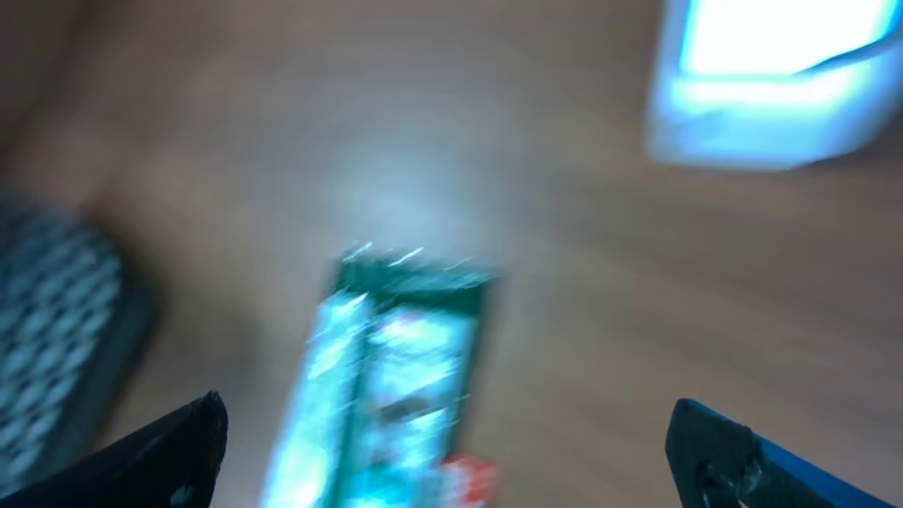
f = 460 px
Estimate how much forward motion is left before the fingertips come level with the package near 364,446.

17.3 cm.

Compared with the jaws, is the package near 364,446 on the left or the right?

Left.

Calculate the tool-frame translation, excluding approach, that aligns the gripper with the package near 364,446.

6.2 cm left, 19.7 cm down.

